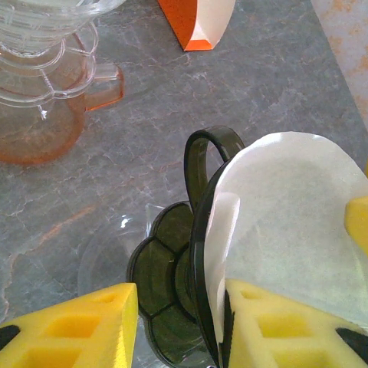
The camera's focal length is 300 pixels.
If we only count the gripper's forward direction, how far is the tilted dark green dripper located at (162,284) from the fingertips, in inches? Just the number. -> 2.1
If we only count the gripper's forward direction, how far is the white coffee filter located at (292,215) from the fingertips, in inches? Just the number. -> 1.9
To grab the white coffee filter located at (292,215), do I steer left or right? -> right
